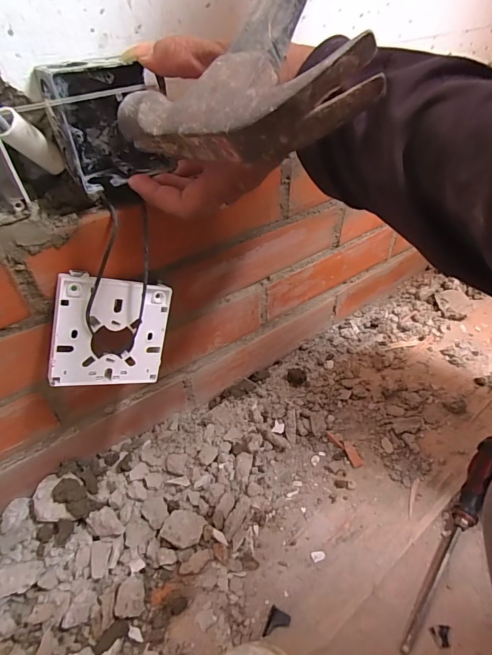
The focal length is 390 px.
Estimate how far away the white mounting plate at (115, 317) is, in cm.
31.7
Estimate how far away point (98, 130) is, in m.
0.250
